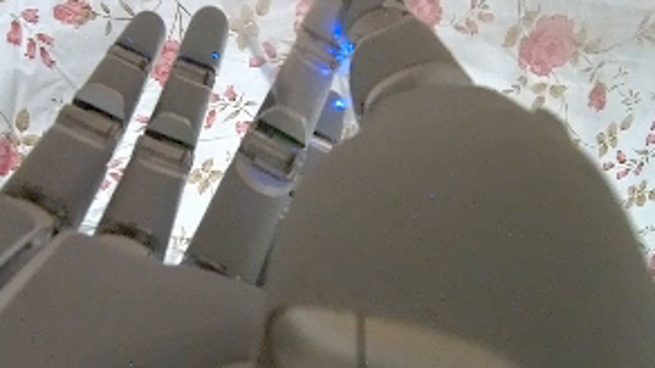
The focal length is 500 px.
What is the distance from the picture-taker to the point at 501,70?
2.432ft

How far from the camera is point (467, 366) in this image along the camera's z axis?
0.047 metres

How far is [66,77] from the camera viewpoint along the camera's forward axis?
1.886 ft

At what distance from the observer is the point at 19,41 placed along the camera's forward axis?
542 millimetres

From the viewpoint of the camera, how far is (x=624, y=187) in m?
0.899

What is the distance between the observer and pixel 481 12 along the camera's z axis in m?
0.694

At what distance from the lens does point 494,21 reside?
0.704 metres

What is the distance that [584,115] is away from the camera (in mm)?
816
